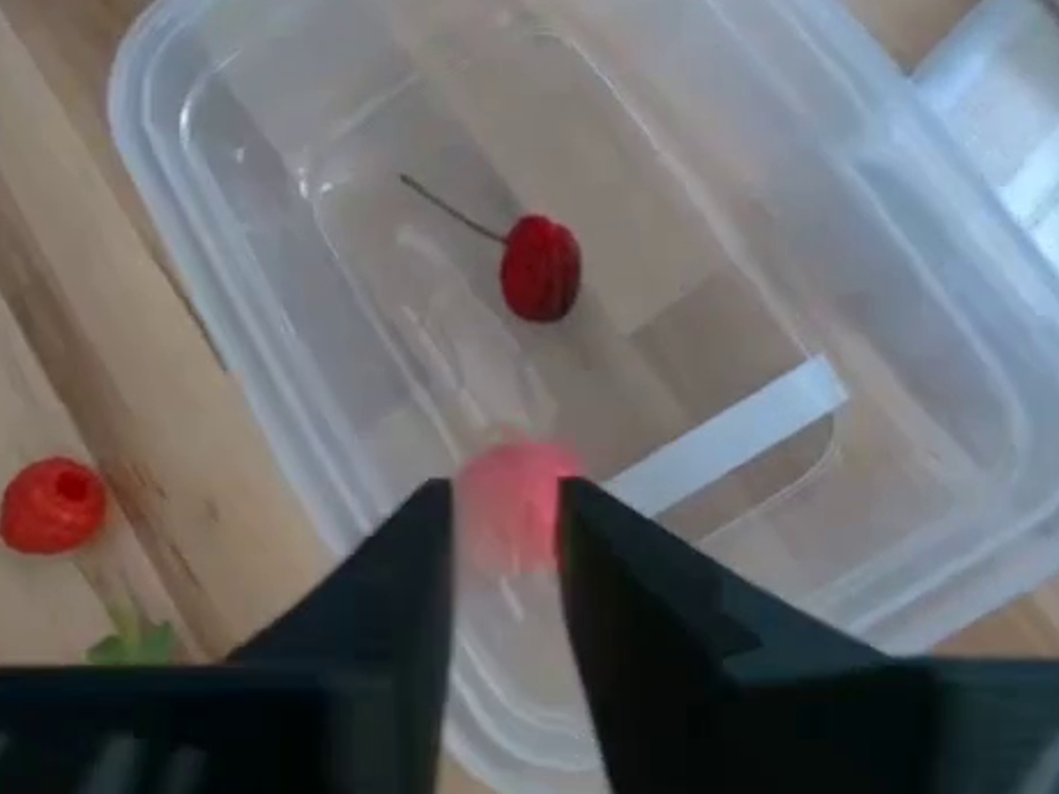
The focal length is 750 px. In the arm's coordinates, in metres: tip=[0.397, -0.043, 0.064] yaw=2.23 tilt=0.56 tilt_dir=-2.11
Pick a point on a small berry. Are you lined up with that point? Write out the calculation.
Small berry: pixel (56, 502)
Spot straight below the gripper: (551, 505)
Offset right in the image ~ -0.121 m
Offset up in the image ~ 0.000 m
Image right, in the arm's axes = (cos(yaw), sin(yaw)) = (cos(2.23), sin(2.23)) = (-0.612, 0.790)
Image up, in the arm's axes = (-sin(yaw), cos(yaw)) = (-0.790, -0.612)
Move = offset right * image right + offset up * image up = -0.121 * (-0.612, 0.790) + 0.000 * (-0.790, -0.612) = (0.074, -0.096) m
Goal = tip + move = (0.397, -0.043) + (0.074, -0.096) = (0.471, -0.139) m
Distance to move = sqrt(0.074**2 + (-0.096)**2) = 0.121 m
Lined up (within 0.02 m)? 0.121 >= 0.02, so no
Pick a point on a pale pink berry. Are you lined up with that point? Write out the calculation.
Pale pink berry: pixel (514, 500)
Spot straight below the gripper: (551, 505)
Offset right in the image ~ -0.008 m
Offset up in the image ~ 0.001 m
Image right, in the arm's axes = (cos(yaw), sin(yaw)) = (cos(2.23), sin(2.23)) = (-0.612, 0.790)
Image up, in the arm's axes = (-sin(yaw), cos(yaw)) = (-0.790, -0.612)
Move = offset right * image right + offset up * image up = -0.008 * (-0.612, 0.790) + 0.001 * (-0.790, -0.612) = (0.004, -0.007) m
Goal = tip + move = (0.397, -0.043) + (0.004, -0.007) = (0.401, -0.050) m
Distance to move = sqrt(0.004**2 + (-0.007)**2) = 0.008 m
Lined up (within 0.02 m)? 0.008 < 0.02, so yes
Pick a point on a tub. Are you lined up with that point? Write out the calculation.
Tub: pixel (981, 539)
Spot straight below the gripper: (551, 505)
Offset right in the image ~ 0.072 m
Offset up in the image ~ -0.005 m
Image right, in the arm's axes = (cos(yaw), sin(yaw)) = (cos(2.23), sin(2.23)) = (-0.612, 0.790)
Image up, in the arm's axes = (-sin(yaw), cos(yaw)) = (-0.790, -0.612)
Move = offset right * image right + offset up * image up = 0.072 * (-0.612, 0.790) + (-0.005) * (-0.790, -0.612) = (-0.040, 0.060) m
Goal = tip + move = (0.397, -0.043) + (-0.040, 0.060) = (0.357, 0.017) m
Distance to move = sqrt((-0.040)**2 + 0.060**2) = 0.072 m
Lined up (within 0.02 m)? 0.072 >= 0.02, so no
